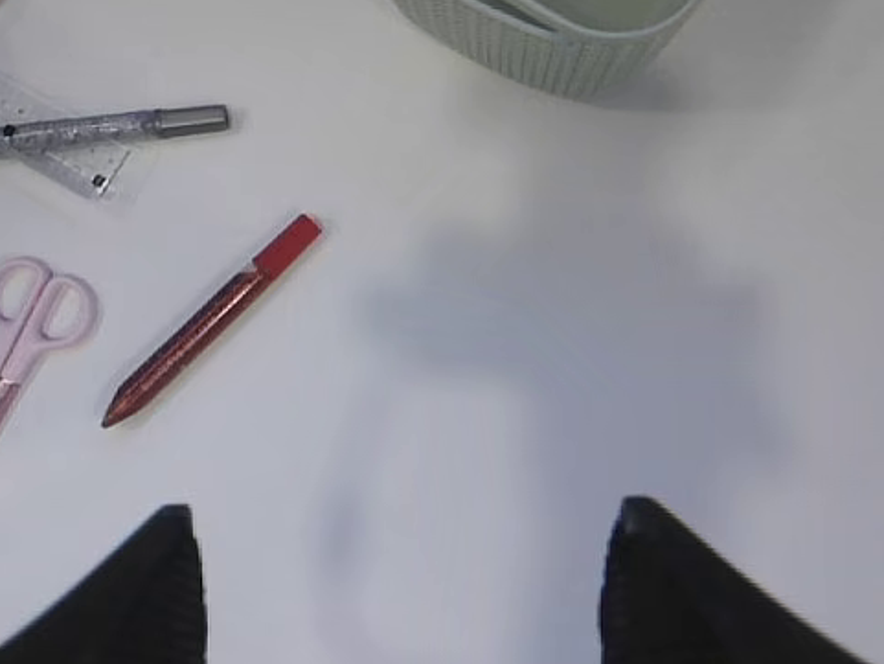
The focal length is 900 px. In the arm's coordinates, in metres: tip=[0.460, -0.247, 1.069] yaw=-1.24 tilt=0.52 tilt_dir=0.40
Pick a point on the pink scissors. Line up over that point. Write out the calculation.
Pink scissors: pixel (21, 335)
Where the gripper would land: (413, 450)
Gap right in the image ≈ -0.180 m
Gap up in the image ≈ 0.054 m
Image right, in the arm's axes = (cos(yaw), sin(yaw)) = (cos(-1.24), sin(-1.24)) = (0.325, -0.946)
Image up, in the arm's axes = (-sin(yaw), cos(yaw)) = (0.946, 0.325)
Move = gap right × image right + gap up × image up = -0.180 × (0.325, -0.946) + 0.054 × (0.946, 0.325) = (-0.007, 0.188) m
New position = tip + move = (0.460, -0.247) + (-0.007, 0.188) = (0.453, -0.059) m
Length of the move = √((-0.007)² + 0.188²) = 0.188 m
Lined up before moving (within 0.02 m)? 0.188 ≥ 0.02, so no
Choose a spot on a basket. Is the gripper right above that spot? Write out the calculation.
Basket: pixel (489, 21)
Where the gripper would land: (413, 450)
Gap right in the image ≈ 0.032 m
Gap up in the image ≈ 0.171 m
Image right, in the arm's axes = (cos(yaw), sin(yaw)) = (cos(-1.24), sin(-1.24)) = (0.325, -0.946)
Image up, in the arm's axes = (-sin(yaw), cos(yaw)) = (0.946, 0.325)
Move = gap right × image right + gap up × image up = 0.032 × (0.325, -0.946) + 0.171 × (0.946, 0.325) = (0.172, 0.025) m
New position = tip + move = (0.460, -0.247) + (0.172, 0.025) = (0.632, -0.222) m
Length of the move = √(0.172² + 0.025²) = 0.174 m
Lined up (within 0.02 m)? 0.174 ≥ 0.02, so no
